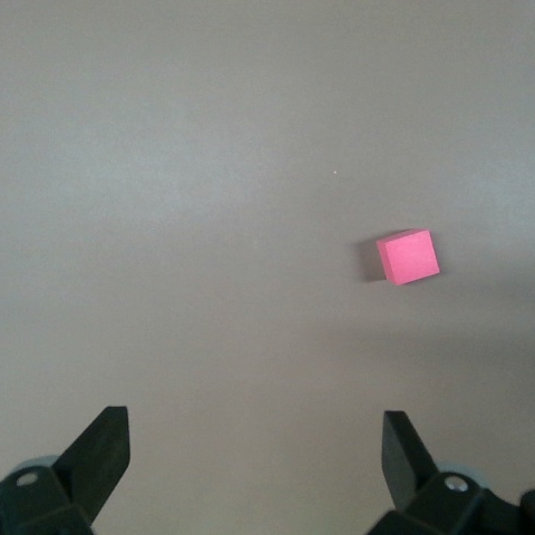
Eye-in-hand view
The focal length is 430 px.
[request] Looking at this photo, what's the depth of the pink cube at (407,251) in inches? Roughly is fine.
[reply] roughly 22 in
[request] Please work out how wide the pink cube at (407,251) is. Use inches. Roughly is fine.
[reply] roughly 3 in
